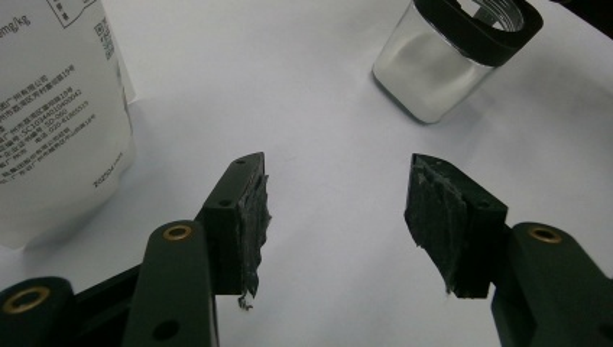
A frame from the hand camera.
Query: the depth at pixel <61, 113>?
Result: 10.8 cm.
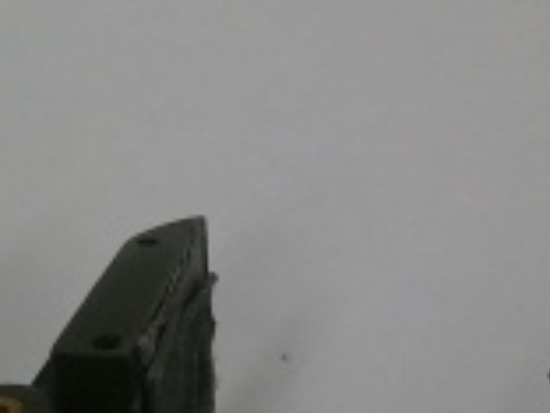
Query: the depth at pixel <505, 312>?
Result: 17.5 cm.
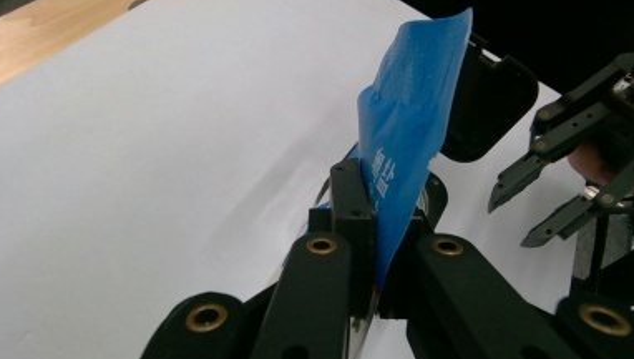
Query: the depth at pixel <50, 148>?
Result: 28.0 cm.
